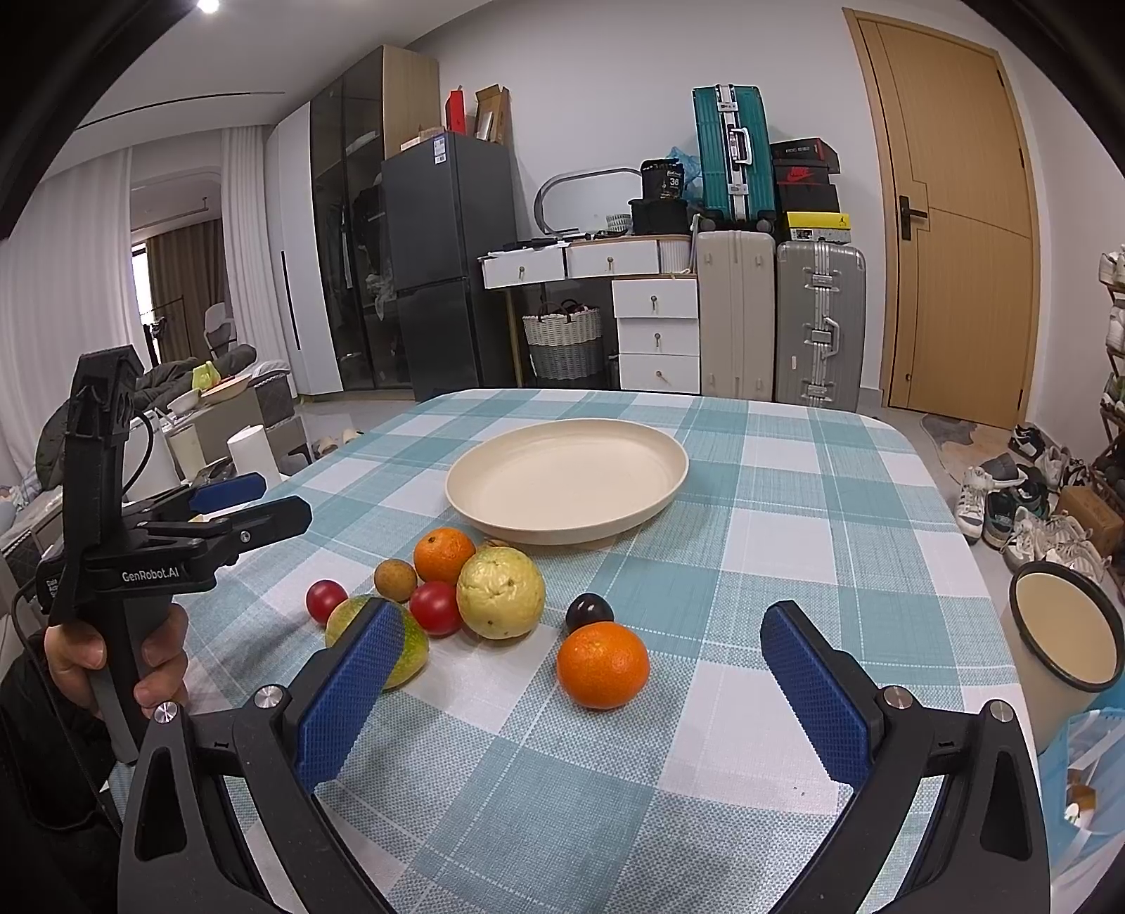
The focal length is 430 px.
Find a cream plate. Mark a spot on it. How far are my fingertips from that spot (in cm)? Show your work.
Where the fingertips would meet: at (587, 605), depth ≈ 12.9 cm
Cream plate: at (564, 480), depth ≈ 39.6 cm
Forward = object depth - fingertip depth = 39.6 - 12.9 = 26.7 cm
Right of the fingertips ≈ -1.9 cm
Down from the fingertips ≈ -4.2 cm
Straight-line distance = sqrt(forward^2 + right^2 + down^2) = sqrt(26.7^2 + (-1.9)^2 + (-4.2)^2) = 27.1 cm
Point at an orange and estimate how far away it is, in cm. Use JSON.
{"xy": [603, 661], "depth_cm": 17.9}
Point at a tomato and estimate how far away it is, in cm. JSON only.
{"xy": [435, 610], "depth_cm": 22.8}
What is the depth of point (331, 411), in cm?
278.3
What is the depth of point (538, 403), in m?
0.63
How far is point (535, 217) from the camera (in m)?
2.01
